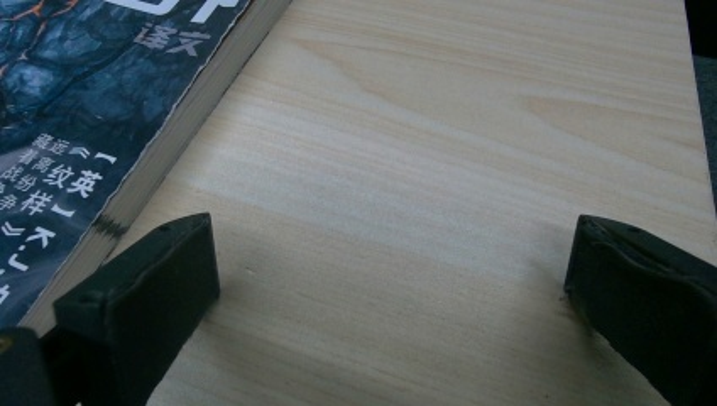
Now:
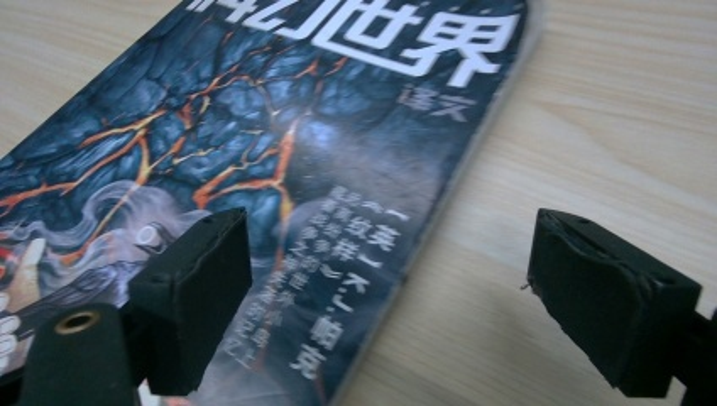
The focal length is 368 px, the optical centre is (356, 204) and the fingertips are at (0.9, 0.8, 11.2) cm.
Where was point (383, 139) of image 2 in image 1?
[107, 81]
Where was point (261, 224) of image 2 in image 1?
out of view
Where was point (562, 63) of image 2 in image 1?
[324, 3]
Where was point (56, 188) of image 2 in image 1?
out of view
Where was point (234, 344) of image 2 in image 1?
out of view
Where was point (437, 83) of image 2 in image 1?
[178, 21]
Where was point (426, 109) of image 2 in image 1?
[162, 47]
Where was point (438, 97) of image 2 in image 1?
[178, 34]
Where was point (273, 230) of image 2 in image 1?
out of view
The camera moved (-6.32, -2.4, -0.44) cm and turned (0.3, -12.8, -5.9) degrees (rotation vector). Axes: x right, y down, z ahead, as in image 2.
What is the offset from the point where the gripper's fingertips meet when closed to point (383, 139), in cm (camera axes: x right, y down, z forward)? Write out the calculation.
Match in image 1: (107, 81)
Lens distortion: small
With the camera's turn undone = (107, 81) rotated by (-0.3, 12.8, 5.9) degrees = (225, 78)
Shift in x = 225 - 383 = -158 px
Pixels from centre = 225 - 356 = -131 px
Depth = (focal length × move right - pixels from centre × move ahead) / shift = (368 × (-6.32) - (-131) × (-0.44)) / (-158) = (-2325.76 - 57.64) / (-158) = -2383.4 / (-158) = 15.1 cm
Right of the camera = (x - centre x) × depth / focal length = (383 - 356) × 15.1 / 368 = 1.1 cm
Down from the camera = (y - centre y) × depth / focal length = (139 - 204) × 15.1 / 368 = -2.7 cm
From the fingertips = (right, down, depth) - fingertips = (1.1, -2.7, 15.1) - (0.9, 0.8, 11.2) = (0.2, -3.5, 3.9) cm
If I closed now, would that point be between the fingertips? no
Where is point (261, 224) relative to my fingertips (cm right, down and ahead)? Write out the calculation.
Match in image 1: out of view, so can't triangulate
Estimated depth ≈ 14.4 cm
Right of the camera = (x - centre x) × depth / focal length = (261 - 356) × 14.4 / 368 = -3.7 cm
Down from the camera = (y - centre y) × depth / focal length = (224 - 204) × 14.4 / 368 = 0.8 cm
From the fingertips = (right, down, depth) - fingertips = (-3.7, 0.8, 14.4) - (0.9, 0.8, 11.2) = (-4.6, 0.0, 3.2) cm
If I closed now, would that point be between the fingertips? no
